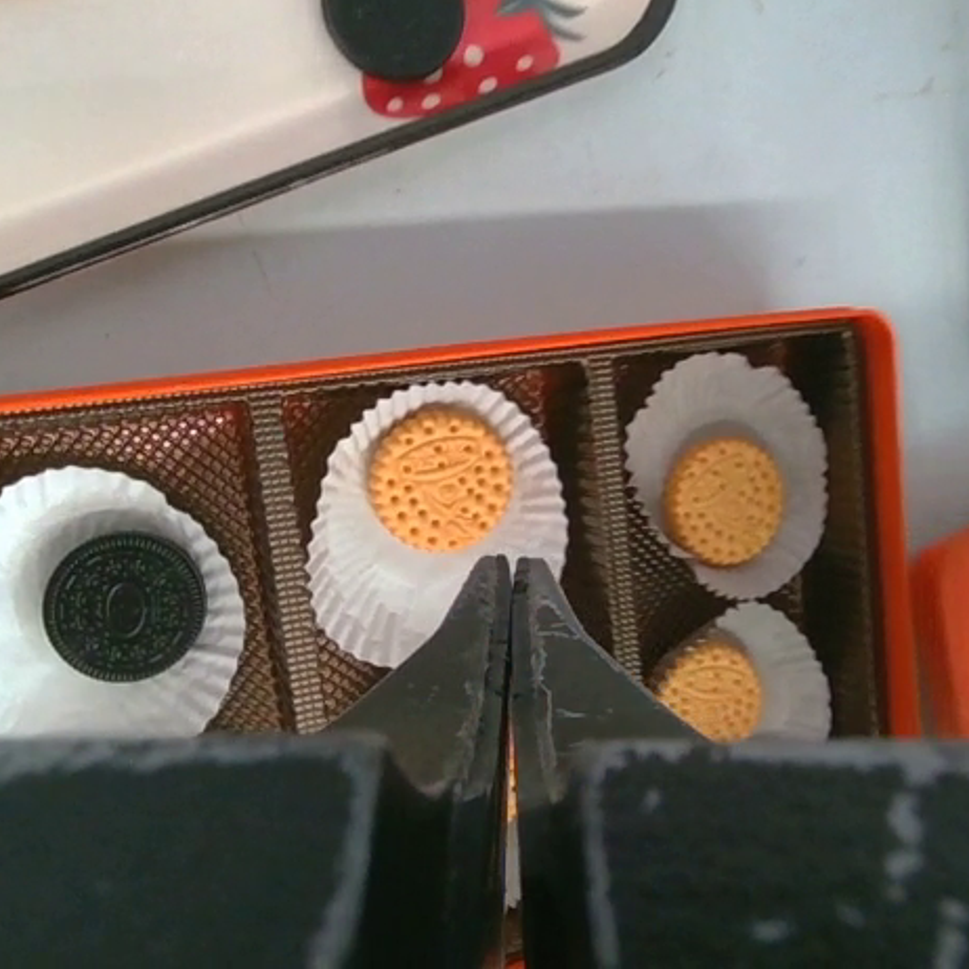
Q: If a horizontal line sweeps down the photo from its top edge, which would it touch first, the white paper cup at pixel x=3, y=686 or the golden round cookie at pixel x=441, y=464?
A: the golden round cookie
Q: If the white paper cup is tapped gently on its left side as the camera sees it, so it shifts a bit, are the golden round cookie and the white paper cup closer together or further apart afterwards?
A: closer together
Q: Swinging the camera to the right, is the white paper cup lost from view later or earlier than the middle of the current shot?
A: earlier
